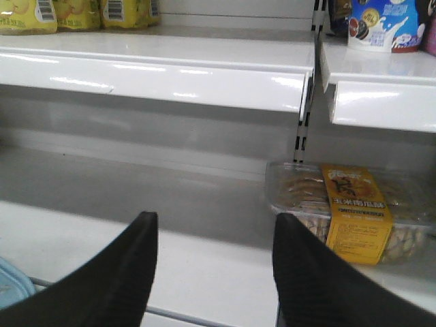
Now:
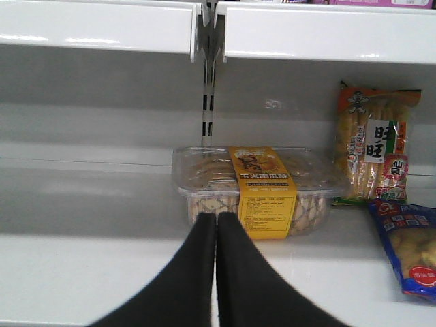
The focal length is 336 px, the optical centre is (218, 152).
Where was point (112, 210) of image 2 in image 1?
[208, 213]
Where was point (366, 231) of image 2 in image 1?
out of view
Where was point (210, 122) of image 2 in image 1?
[304, 137]
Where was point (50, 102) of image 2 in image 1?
[161, 111]
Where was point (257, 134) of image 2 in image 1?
[352, 152]
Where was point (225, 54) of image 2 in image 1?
[335, 120]
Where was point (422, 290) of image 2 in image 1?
out of view
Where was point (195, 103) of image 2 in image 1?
[290, 122]
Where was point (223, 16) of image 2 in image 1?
[334, 85]
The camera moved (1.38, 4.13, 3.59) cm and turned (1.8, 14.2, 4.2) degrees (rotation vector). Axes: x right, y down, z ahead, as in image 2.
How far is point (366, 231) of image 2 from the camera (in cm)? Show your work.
Same point in image 1: out of view, so can't triangulate
Estimated depth ≈ 50.7 cm
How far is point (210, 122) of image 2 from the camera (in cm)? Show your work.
Same point in image 1: (304, 137)
Lens distortion: small
Without the rotation = (304, 137) rotated by (-1.8, -14.2, -4.2) degrees = (218, 145)
Disparity in y = 145 − 122 = 23 px
Pixels from centre = 145 − 152 = -7 px
Depth = (focal length × move down − pixels from centre × move ahead) / disparity = (336 × 4.13 − (-7) × 3.59) / 23 = (1387.68 − (-25.13)) / 23 = 1412.81 / 23 = 61.4 cm
